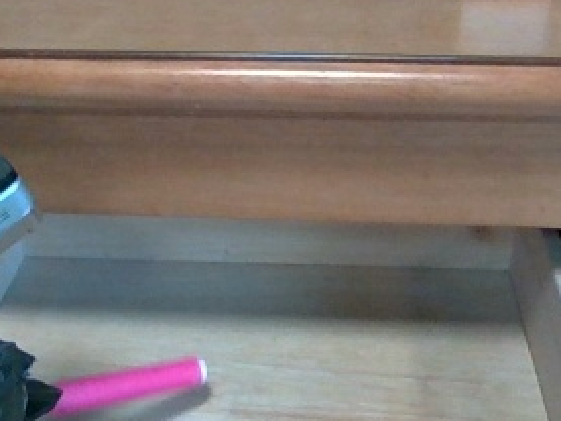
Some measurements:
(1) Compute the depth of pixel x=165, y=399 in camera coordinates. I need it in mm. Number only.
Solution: 451
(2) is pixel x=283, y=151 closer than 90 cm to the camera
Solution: yes
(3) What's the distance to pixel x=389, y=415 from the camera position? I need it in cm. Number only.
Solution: 43.7
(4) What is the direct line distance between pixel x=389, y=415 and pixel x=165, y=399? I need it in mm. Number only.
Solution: 122
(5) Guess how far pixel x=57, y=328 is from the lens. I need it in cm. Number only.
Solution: 49.7
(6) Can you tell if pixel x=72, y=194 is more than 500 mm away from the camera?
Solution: no
